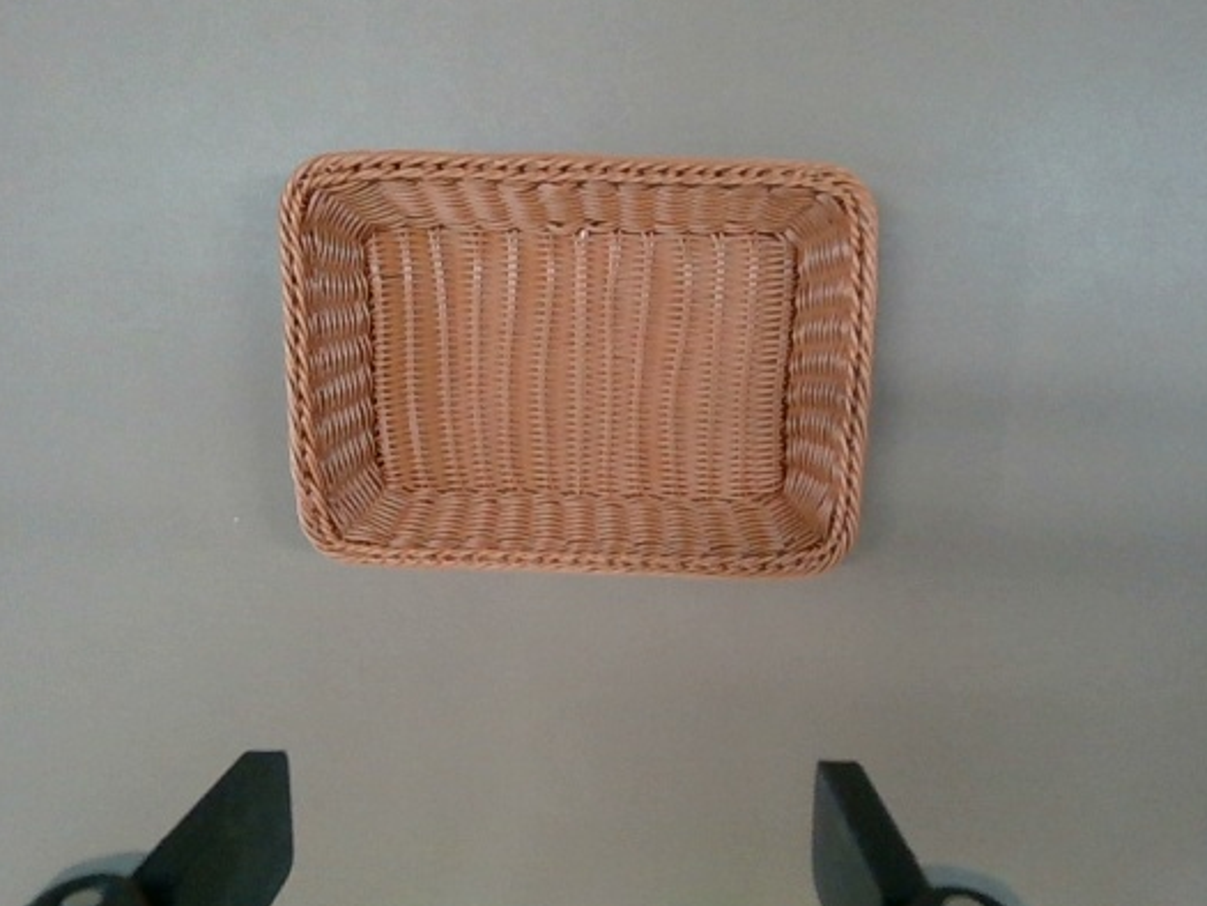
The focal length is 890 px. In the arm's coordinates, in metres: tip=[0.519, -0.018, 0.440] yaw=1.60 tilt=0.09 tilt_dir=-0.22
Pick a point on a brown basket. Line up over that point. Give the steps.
Brown basket: at (564, 359)
Where the gripper would land: (608, 452)
Error right in the picture ≈ -0.027 m
Error up in the picture ≈ 0.062 m
Picture right, in the arm's axes = (cos(yaw), sin(yaw)) = (cos(1.60), sin(1.60)) = (-0.029, 1.000)
Picture up, in the arm's axes = (-sin(yaw), cos(yaw)) = (-1.000, -0.029)
Move = error right * picture right + error up * picture up = -0.027 * (-0.029, 1.000) + 0.062 * (-1.000, -0.029) = (-0.061, -0.029) m
Target = tip + move = (0.519, -0.018) + (-0.061, -0.029) = (0.458, -0.047) m
Length of the move = sqrt((-0.061)^2 + (-0.029)^2) = 0.068 m
Already lined up (within 0.02 m)? 0.068 >= 0.02, so no
